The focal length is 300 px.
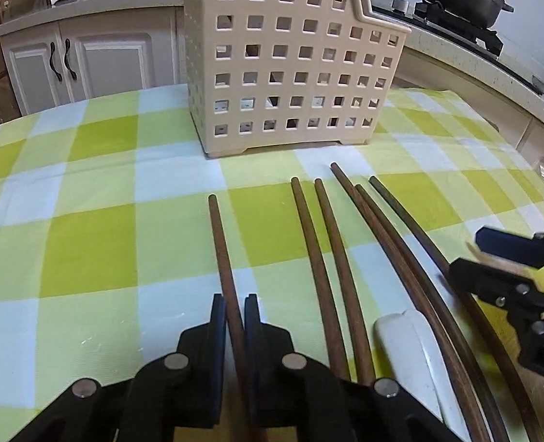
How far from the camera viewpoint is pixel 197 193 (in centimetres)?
17.9

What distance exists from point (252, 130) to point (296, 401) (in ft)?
0.557

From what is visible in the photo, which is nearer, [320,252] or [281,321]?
[281,321]

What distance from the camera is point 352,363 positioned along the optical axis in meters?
0.122

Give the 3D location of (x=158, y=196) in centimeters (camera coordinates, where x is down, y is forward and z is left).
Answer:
(-1.6, 17.3, 6.9)

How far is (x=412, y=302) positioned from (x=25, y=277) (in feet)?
0.705

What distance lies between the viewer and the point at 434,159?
0.255 metres

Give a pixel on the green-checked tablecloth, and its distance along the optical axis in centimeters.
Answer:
(81, 232), 14.7 centimeters

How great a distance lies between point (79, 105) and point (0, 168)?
110 mm

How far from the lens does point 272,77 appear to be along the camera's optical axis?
174mm

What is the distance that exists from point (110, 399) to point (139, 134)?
8.16 inches

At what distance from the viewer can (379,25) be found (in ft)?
0.524

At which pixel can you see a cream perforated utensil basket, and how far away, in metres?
(285, 58), 0.163 metres

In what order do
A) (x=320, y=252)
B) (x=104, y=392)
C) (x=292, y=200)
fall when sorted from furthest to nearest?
(x=292, y=200) > (x=320, y=252) > (x=104, y=392)

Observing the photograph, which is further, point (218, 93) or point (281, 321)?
point (218, 93)

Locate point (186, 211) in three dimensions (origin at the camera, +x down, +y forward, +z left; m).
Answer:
(-0.006, 0.168, 0.050)

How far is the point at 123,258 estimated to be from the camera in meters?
0.140

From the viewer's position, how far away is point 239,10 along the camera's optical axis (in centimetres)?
13.0

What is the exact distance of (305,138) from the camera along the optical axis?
21.9 centimetres
